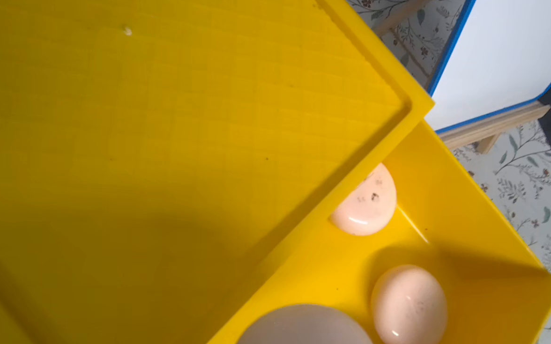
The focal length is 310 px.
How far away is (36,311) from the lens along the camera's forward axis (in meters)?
0.089

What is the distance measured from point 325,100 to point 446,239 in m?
0.121

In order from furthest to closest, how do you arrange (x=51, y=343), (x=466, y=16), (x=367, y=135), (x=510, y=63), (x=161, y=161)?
(x=510, y=63), (x=466, y=16), (x=367, y=135), (x=161, y=161), (x=51, y=343)

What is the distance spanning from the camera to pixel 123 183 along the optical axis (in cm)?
10.7

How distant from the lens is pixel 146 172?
110mm

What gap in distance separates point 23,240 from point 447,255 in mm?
214

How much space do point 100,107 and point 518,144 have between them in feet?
1.797

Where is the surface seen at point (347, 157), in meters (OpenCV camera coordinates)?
(0.031, -0.005, 0.133)

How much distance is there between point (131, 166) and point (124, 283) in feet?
0.117

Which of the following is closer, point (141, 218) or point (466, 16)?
point (141, 218)

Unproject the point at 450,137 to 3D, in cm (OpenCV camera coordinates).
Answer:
(18.3, -3.2, 32.2)

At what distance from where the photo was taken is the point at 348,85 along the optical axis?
0.146m

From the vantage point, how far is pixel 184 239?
105 mm

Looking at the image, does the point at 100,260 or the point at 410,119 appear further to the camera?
the point at 410,119

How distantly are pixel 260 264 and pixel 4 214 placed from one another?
7.7 cm

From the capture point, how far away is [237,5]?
0.479ft

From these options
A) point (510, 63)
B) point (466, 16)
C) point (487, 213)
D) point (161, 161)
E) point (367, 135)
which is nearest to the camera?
point (161, 161)

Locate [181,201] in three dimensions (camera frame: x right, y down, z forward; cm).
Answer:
(-3.1, 1.0, 10.9)

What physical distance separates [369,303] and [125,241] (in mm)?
139

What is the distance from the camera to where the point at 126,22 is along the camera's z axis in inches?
5.08

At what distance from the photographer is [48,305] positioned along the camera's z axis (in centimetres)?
9.0

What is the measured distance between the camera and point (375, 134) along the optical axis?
0.141m
